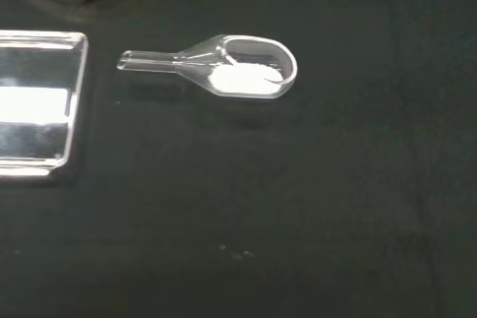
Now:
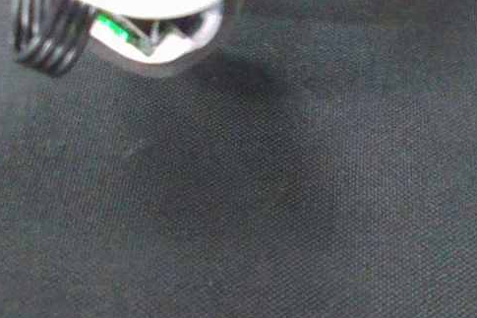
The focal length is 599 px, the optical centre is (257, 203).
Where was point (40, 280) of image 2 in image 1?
[186, 225]
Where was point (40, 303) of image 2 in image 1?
[188, 233]
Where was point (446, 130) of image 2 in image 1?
[323, 164]
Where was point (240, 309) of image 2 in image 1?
[254, 230]
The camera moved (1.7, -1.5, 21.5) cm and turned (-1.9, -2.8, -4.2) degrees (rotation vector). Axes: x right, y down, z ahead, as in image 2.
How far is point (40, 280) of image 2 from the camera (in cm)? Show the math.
Match in image 1: (186, 225)
Lens distortion: small
Without the rotation = (186, 225) rotated by (1.9, 2.8, 4.2) degrees = (215, 201)
Shift in x = 215 - 40 = 175 px
Pixels from centre = 215 - 257 = -42 px
Depth = (focal length * move right - pixels from centre * move ahead) / shift = (599 * 1.7 - (-42) * 21.5) / 175 = (1018.3 - (-903)) / 175 = 1921.3 / 175 = 11.0 cm
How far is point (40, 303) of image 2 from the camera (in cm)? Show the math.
Match in image 1: (188, 233)
Lens distortion: small
Without the rotation = (188, 233) rotated by (1.9, 2.8, 4.2) degrees = (216, 209)
Shift in x = 216 - 40 = 176 px
Pixels from centre = 216 - 257 = -41 px
Depth = (focal length * move right - pixels from centre * move ahead) / shift = (599 * 1.7 - (-41) * 21.5) / 176 = (1018.3 - (-881.5)) / 176 = 1899.8 / 176 = 10.8 cm
